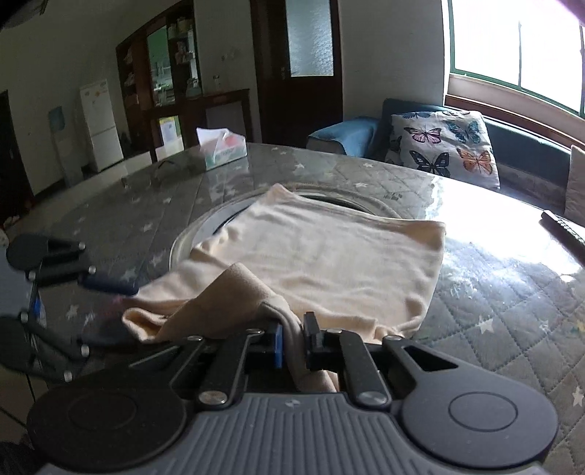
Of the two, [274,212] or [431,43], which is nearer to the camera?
[274,212]

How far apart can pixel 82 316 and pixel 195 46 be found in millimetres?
3242

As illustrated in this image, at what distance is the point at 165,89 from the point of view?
128.65 inches

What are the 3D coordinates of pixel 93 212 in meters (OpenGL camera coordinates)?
(-0.446, 0.091, -0.485)

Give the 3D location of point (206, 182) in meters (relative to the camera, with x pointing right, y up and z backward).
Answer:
(-0.179, 0.148, -0.535)

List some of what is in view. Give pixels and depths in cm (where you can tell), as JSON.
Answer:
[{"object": "sunken ring", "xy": [183, 249]}, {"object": "garment", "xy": [329, 256], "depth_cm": 31.8}, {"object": "tissue box", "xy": [221, 148], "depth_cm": 59.2}, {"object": "butterfly pillow", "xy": [442, 146], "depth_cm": 124.7}]

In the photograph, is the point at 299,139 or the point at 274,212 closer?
the point at 274,212

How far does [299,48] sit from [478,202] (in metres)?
2.538

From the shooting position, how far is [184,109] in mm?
2035

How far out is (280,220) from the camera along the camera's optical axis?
1.277 feet

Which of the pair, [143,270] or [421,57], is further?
[421,57]

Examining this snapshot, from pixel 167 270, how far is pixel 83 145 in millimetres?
4764

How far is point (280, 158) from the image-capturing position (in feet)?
2.049

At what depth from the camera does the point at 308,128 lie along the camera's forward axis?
2352 mm

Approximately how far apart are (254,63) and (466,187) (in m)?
2.420

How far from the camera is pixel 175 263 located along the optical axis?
327 mm

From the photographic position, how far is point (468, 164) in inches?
46.83

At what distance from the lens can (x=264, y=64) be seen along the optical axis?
6.897ft
